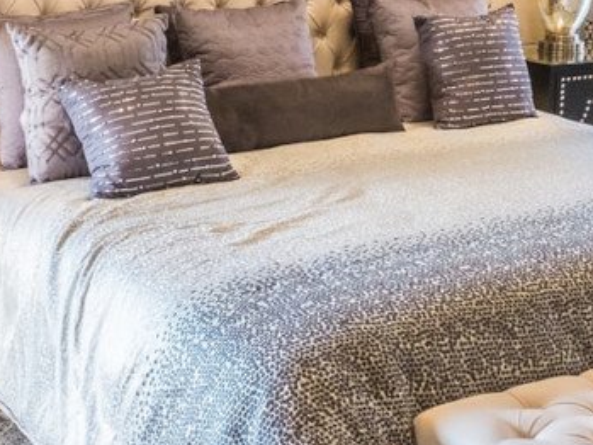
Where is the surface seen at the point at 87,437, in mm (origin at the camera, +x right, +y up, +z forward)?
(-428, -441, 3057)

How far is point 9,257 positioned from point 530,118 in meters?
1.75

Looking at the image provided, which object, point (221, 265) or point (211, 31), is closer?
point (221, 265)

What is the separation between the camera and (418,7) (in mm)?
4547

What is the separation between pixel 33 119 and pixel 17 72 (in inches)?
8.0

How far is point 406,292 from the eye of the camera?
2745mm

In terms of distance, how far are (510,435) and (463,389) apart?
8.7 inches

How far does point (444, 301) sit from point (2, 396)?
1.29 m

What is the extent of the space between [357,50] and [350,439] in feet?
7.65

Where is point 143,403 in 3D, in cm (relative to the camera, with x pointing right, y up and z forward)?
(-29, -34, 280)

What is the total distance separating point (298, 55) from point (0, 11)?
84 centimetres

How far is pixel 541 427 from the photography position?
8.22 ft

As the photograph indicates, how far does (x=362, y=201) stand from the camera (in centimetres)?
341

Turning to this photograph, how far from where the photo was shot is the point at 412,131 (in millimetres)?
4306

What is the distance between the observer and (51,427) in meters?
3.25

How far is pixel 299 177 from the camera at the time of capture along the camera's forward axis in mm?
3670

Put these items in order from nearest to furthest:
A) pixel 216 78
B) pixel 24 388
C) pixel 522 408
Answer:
pixel 522 408 → pixel 24 388 → pixel 216 78

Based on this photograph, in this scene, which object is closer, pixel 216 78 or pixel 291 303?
pixel 291 303

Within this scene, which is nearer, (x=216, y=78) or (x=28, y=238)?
(x=28, y=238)

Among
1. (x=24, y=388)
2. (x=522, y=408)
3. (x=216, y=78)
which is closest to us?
(x=522, y=408)

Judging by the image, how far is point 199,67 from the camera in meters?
3.90

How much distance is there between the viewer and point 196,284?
284cm

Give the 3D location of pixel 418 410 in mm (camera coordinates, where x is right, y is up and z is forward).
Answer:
(217, -332, 2609)
